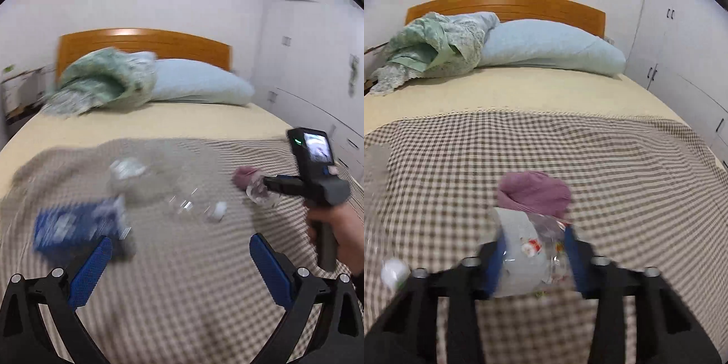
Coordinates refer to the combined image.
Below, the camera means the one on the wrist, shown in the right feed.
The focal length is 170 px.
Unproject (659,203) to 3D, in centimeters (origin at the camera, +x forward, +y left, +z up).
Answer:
(26.3, -20.8, -3.7)

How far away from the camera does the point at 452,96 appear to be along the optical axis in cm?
40.9

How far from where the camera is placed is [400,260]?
4.93 inches

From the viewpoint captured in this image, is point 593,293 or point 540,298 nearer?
point 593,293

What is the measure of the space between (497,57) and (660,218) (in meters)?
0.860

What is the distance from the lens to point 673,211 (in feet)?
0.845

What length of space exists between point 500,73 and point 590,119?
470 millimetres

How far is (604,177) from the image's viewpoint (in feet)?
0.907

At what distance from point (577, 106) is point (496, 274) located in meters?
0.477

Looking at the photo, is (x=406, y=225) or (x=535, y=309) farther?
(x=406, y=225)

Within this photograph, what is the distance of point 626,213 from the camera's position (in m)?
0.236

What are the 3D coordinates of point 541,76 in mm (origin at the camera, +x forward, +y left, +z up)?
(624, 14, 441)

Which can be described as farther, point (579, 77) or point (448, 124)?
point (579, 77)

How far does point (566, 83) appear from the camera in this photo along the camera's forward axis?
601 millimetres

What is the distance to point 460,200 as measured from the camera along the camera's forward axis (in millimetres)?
199

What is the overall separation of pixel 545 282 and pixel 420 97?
60.7 centimetres

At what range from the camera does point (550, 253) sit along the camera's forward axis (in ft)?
0.342
